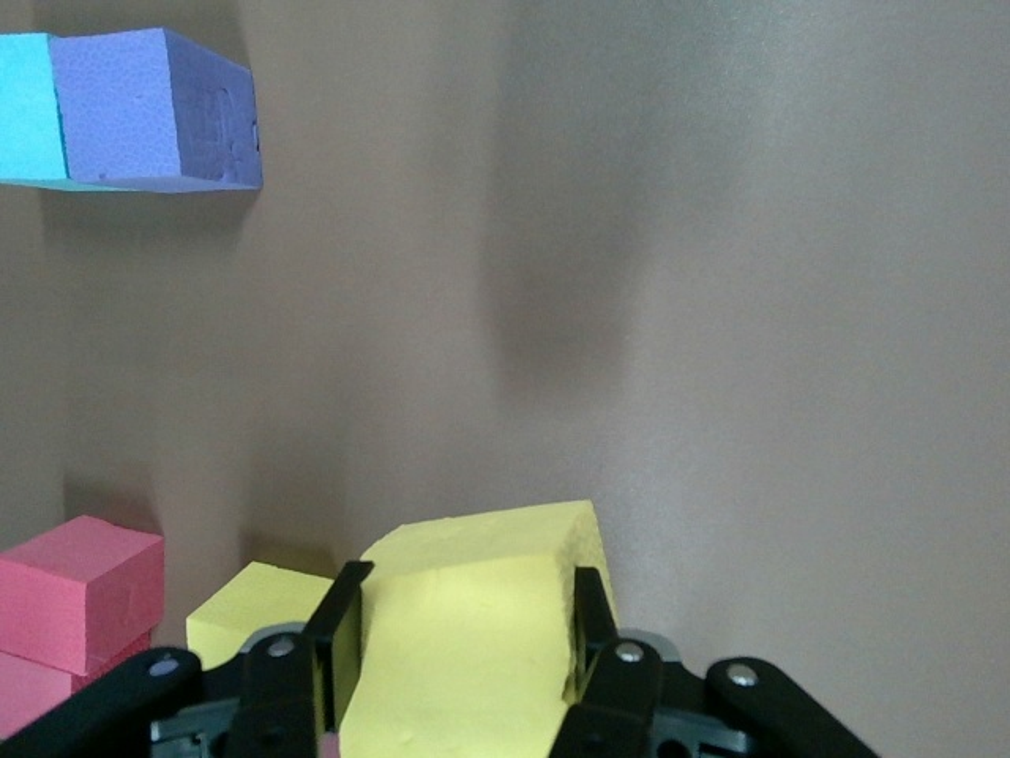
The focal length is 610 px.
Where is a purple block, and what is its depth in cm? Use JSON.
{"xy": [155, 109], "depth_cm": 26.2}
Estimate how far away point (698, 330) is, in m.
0.295
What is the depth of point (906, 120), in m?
0.261
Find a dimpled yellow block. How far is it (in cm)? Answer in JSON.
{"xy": [264, 596], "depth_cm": 34.1}
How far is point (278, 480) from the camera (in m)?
0.358
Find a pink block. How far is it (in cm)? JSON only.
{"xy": [82, 588], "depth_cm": 32.9}
